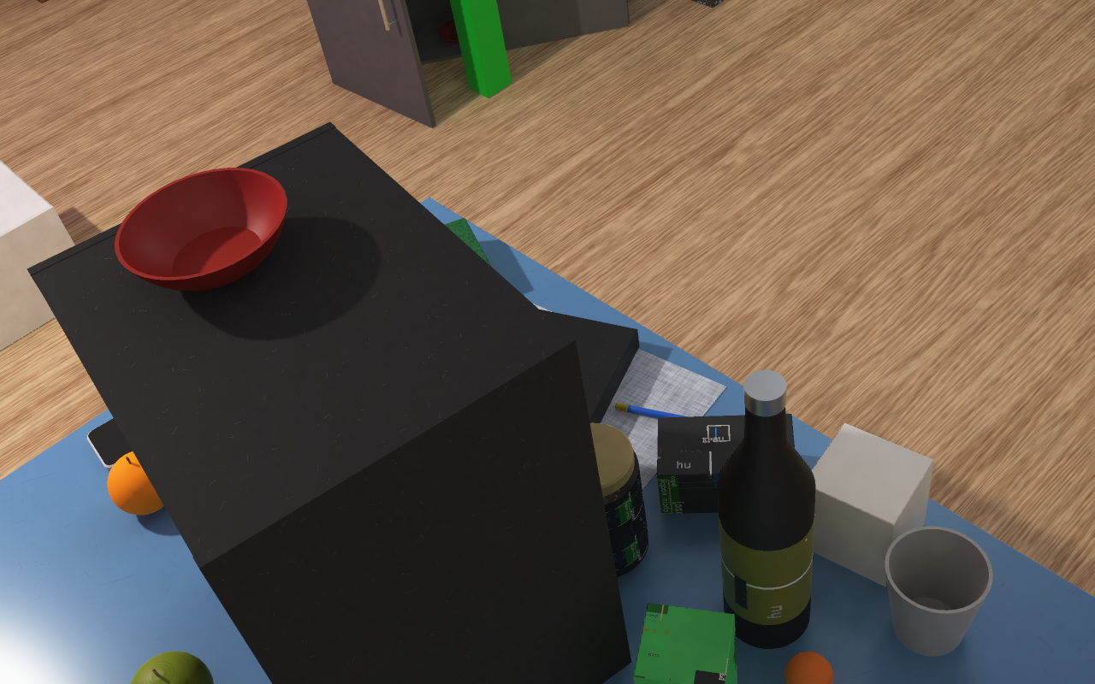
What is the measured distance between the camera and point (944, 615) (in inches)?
35.23

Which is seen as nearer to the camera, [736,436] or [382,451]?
[382,451]

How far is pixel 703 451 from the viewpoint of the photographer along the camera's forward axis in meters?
1.075

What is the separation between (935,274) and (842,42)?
0.852m

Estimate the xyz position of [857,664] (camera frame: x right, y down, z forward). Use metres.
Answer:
(0.265, 0.276, 0.968)

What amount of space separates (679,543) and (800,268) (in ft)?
4.061

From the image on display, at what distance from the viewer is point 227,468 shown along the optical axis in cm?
68.0

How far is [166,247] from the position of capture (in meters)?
0.829

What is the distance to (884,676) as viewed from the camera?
957 mm

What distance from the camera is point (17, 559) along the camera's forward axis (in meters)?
1.180

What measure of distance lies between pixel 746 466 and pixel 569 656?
0.224 m

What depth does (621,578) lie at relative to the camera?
3.481 feet

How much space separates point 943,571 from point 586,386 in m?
0.404

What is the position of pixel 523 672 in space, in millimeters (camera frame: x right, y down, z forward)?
(-19, 262, 898)

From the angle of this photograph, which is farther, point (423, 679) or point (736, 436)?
point (736, 436)

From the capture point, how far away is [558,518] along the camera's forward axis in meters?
0.810

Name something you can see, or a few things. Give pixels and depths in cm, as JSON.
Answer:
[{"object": "box", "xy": [867, 499], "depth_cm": 96.9}, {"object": "bottle", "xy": [766, 522], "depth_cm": 85.9}]

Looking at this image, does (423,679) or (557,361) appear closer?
(557,361)
